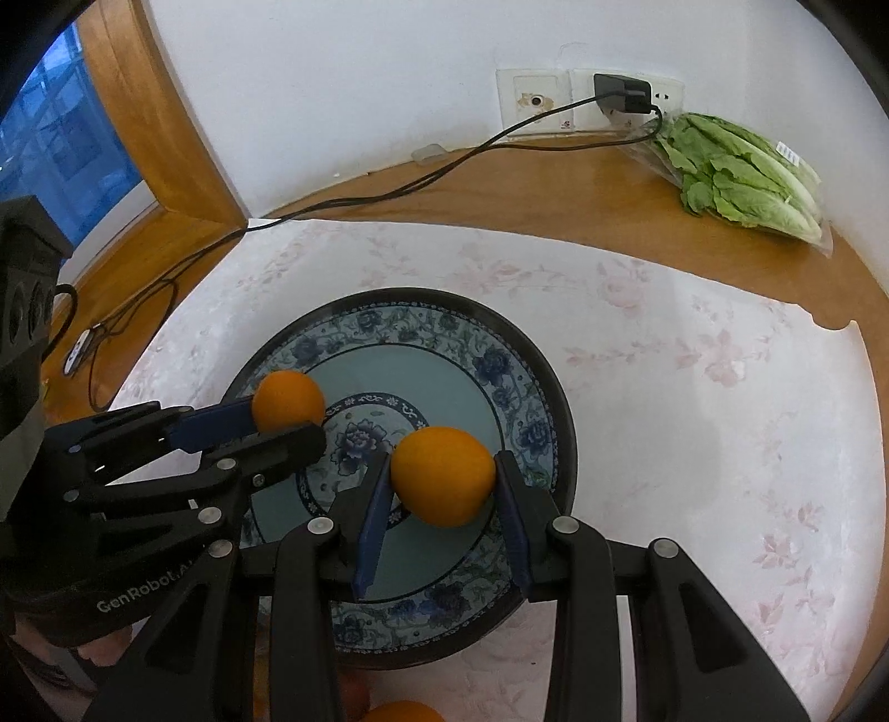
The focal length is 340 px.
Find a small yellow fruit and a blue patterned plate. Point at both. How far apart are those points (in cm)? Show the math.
Small yellow fruit: pixel (443, 472), depth: about 10.0 cm
Blue patterned plate: pixel (396, 362), depth: about 16.8 cm
Offset in the image plane: about 4.2 cm
Depth offset = 16.8 - 10.0 = 6.8 cm
Total distance = sqrt(offset in the image plane^2 + depth offset^2) = sqrt(4.2^2 + 6.8^2) = 8.0 cm
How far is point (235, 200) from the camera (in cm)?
32.3
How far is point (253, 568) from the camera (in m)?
0.061
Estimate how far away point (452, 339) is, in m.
0.164
